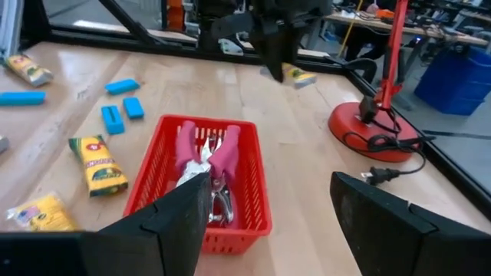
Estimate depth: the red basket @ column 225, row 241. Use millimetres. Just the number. 201
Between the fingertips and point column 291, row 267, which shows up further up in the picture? The fingertips
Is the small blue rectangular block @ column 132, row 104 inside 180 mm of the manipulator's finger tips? No
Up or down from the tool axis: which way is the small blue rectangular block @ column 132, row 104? down
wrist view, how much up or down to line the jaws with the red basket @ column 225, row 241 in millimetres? 93 down
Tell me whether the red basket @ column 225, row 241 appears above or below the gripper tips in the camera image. Below
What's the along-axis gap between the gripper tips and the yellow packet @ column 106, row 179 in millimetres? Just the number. 123
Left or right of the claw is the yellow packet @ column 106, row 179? left
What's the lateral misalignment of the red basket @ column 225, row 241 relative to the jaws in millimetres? 27 to the left
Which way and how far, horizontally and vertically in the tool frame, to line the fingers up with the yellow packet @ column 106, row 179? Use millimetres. 153 to the left and 71 down
